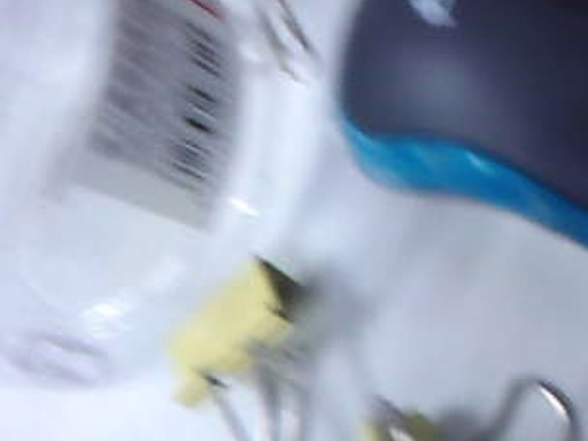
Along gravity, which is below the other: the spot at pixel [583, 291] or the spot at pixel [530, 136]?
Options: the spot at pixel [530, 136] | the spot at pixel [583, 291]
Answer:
the spot at pixel [583, 291]
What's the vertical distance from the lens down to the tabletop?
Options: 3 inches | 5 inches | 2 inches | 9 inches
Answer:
5 inches
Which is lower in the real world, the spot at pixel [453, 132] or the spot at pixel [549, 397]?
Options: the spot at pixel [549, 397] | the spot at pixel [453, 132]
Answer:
the spot at pixel [549, 397]
